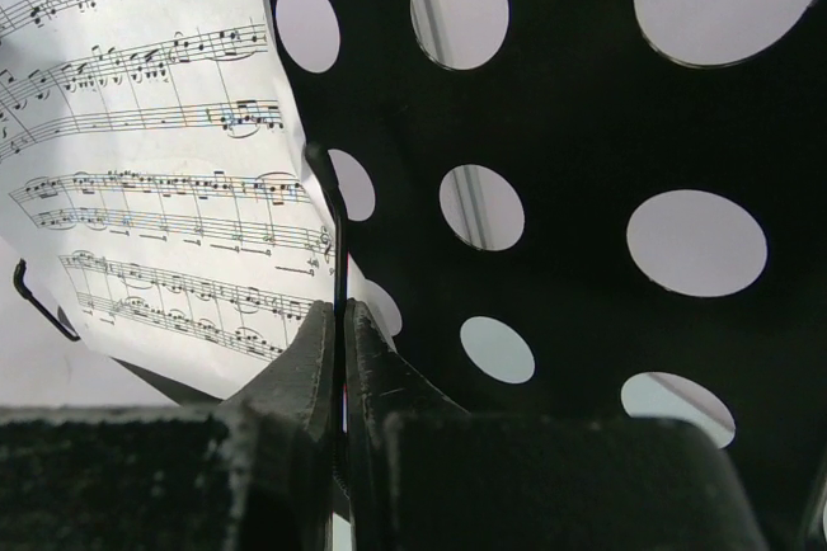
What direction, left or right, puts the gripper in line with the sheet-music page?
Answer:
left
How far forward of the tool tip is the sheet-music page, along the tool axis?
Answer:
7.4 centimetres
